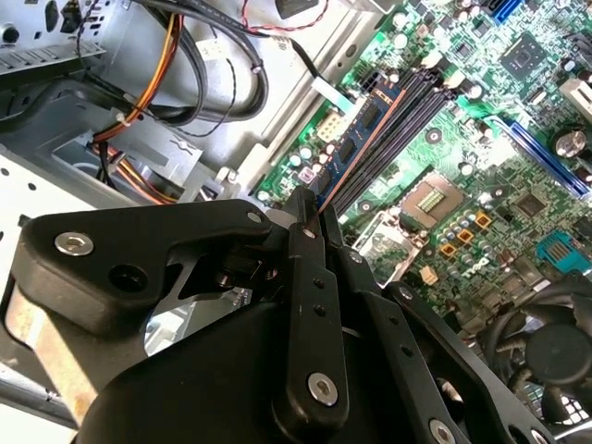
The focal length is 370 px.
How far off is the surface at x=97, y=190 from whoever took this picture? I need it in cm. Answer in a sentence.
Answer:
The surface at x=97, y=190 lies at roughly 19.7 cm from the camera.
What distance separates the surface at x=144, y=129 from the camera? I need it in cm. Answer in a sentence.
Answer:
In camera coordinates, the surface at x=144, y=129 has a depth of 23.2 cm.
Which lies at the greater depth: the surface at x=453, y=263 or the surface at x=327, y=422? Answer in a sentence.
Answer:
Looking at the surface at x=453, y=263 and the surface at x=327, y=422, the one further back is the surface at x=453, y=263.
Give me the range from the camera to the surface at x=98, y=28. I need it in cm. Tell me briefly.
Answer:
The depth of the surface at x=98, y=28 is 24.5 cm.
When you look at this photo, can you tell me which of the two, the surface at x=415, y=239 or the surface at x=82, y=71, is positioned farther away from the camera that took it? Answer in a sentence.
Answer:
Between the surface at x=415, y=239 and the surface at x=82, y=71, the object deeper in the scene is the surface at x=415, y=239.
